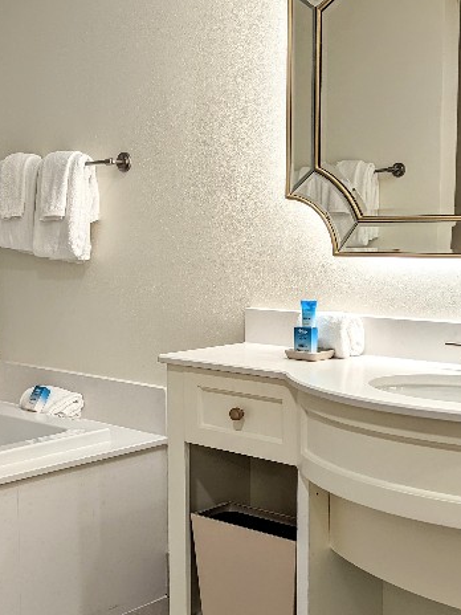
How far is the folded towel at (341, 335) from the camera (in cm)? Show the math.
Endpoints: (317, 335), (365, 335)
Actual size: about 11.9 cm
Size in the image = 365 - 317 = 48 px
Focal length: about 960 px
Distance from the camera = focal length * actual size / size in the image = 960 * 11.9 / 48 = 238.0 cm
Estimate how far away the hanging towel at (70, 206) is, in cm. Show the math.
Endpoints: (70, 150), (65, 261)
Actual size: about 36.5 cm
Size in the image = sqrt((70 - 65)^2 + (261 - 150)^2) = 111 px
Distance from the camera = focal length * actual size / size in the image = 960 * 36.5 / 111 = 315.7 cm
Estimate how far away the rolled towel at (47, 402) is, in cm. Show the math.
Endpoints: (21, 395), (83, 408)
Actual size: about 21.7 cm
Size in the image = sqrt((83 - 21)^2 + (408 - 395)^2) = 63 px
Distance from the camera = focal length * actual size / size in the image = 960 * 21.7 / 63 = 330.7 cm
